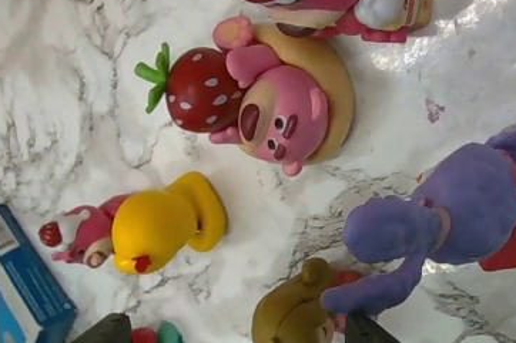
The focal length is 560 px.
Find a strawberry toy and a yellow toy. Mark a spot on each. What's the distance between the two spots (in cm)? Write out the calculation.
Strawberry toy: pixel (201, 88), depth ≈ 19.5 cm
Yellow toy: pixel (157, 222), depth ≈ 25.6 cm
Offset across the image ≈ 5.1 cm
Depth offset = 25.6 - 19.5 = 6.1 cm
Distance = √(offset across the image² + depth offset²) = √(5.1² + 6.1²) = 8.0 cm
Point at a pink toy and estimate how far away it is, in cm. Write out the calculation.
Location: (77, 234)
Edge pixels: (81, 207), (98, 266)
Apparent size = √((98 - 81)² + (266 - 207)²) = 61 px
Real size ≈ 3.3 cm
Depth = focal length · real size / apparent size = 560 · 3.3 / 61 = 30.3 cm
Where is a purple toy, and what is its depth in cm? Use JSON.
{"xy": [495, 194], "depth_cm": 14.6}
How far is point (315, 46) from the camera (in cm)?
20.3
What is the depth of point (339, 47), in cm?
20.9
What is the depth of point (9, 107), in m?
0.396
